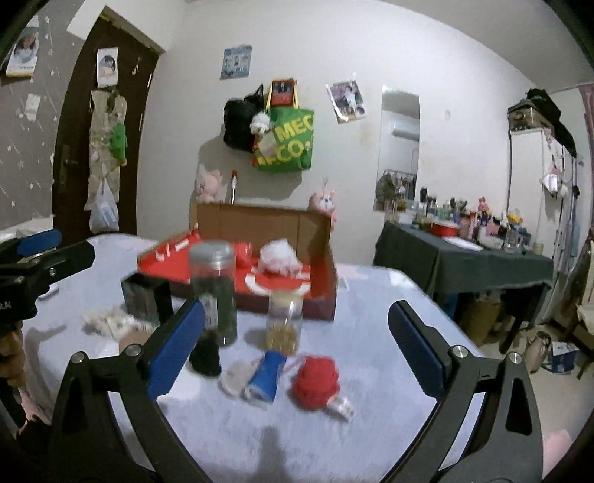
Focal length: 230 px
Does the gap between the lens and the cluttered dark-clothed side table seen at (463, 260) exceed 1200 millimeters?
No

Which lies at the greater depth: the spot at (349, 192) or the blue-and-white plush seen at (266, 376)? Tell me briefly.
Looks like the spot at (349, 192).

How far is the red knitted ball seen at (316, 378) from me, looking through this camera? A rough figure will do. Tell me briefly.
Around 191 millimeters.

whats closer to the camera the smaller jar seen at (283, 323) or the cardboard box seen at (319, 242)
Tell me briefly.
The smaller jar is closer to the camera.

